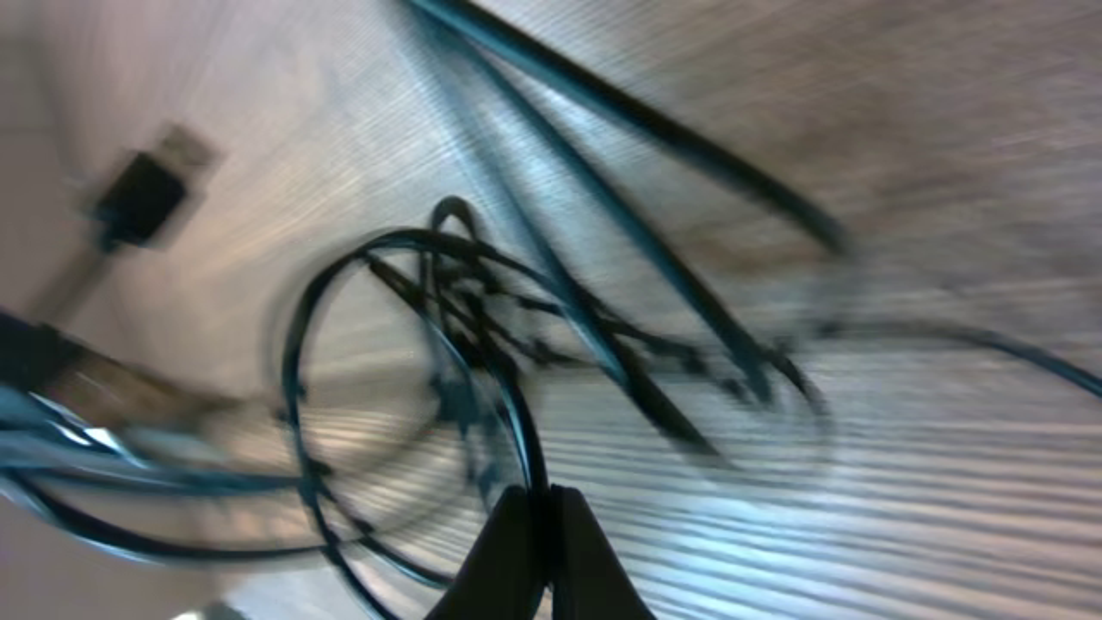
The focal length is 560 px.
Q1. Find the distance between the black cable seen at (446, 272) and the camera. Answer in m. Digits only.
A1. 0.267

